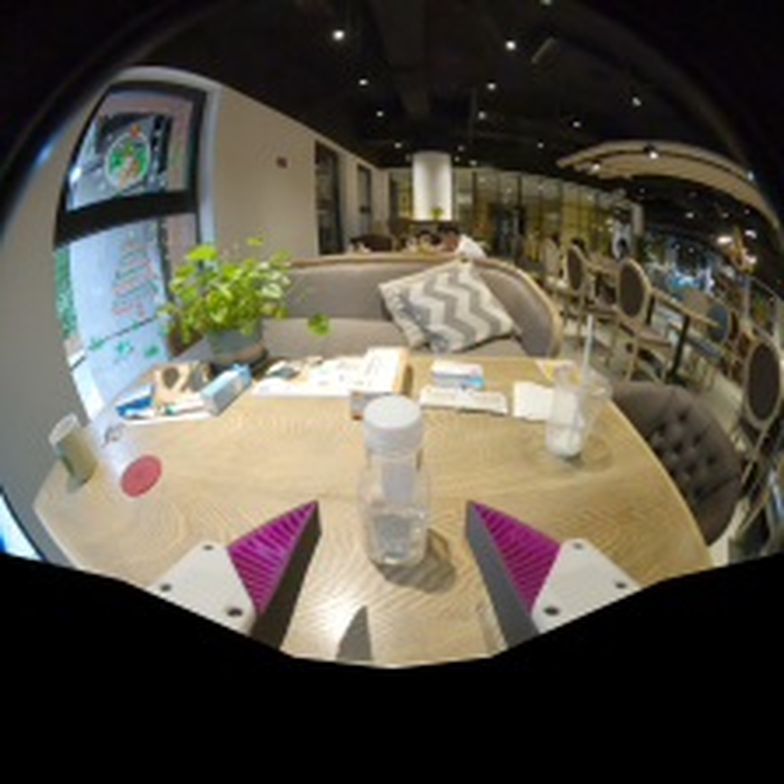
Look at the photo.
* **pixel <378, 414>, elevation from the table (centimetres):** 16
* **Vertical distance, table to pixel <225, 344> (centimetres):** 8
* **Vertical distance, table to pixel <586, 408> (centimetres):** 8
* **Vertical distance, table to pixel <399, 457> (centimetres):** 14
